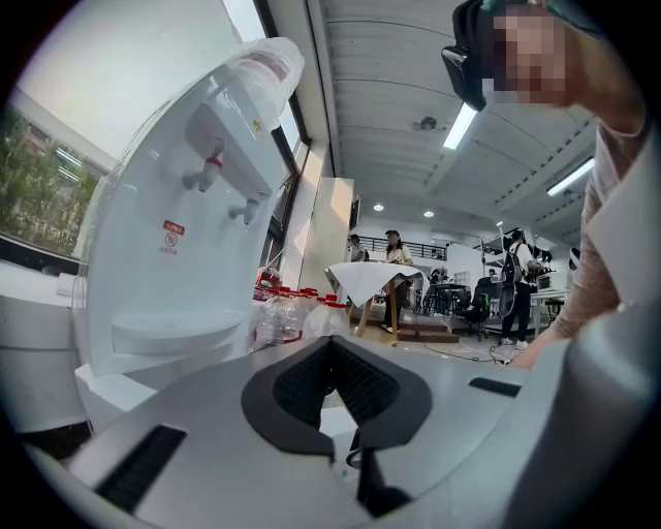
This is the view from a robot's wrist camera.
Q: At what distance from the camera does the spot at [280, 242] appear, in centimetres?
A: The spot at [280, 242] sits about 164.3 cm away.
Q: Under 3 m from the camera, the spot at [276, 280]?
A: yes
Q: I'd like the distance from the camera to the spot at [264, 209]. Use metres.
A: Maybe 0.344 m.
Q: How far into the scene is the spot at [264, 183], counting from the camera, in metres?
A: 0.312 m.
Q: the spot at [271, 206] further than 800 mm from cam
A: no
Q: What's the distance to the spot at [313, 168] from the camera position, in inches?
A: Somewhere near 71.4 in.
